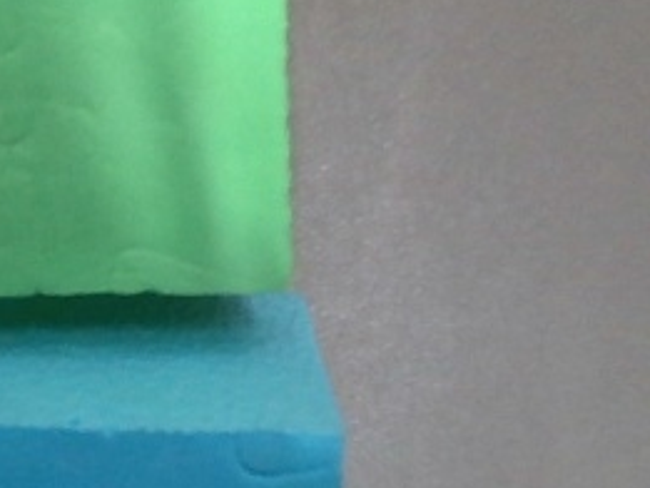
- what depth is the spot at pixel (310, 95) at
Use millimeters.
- around 187 mm
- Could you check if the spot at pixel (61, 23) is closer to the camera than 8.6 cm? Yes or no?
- no
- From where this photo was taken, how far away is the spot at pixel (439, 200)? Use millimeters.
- around 200 mm
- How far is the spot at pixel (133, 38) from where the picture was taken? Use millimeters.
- around 118 mm
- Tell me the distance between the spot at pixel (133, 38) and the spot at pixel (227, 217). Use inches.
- around 1.1 in
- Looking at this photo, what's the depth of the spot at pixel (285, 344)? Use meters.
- around 0.139 m
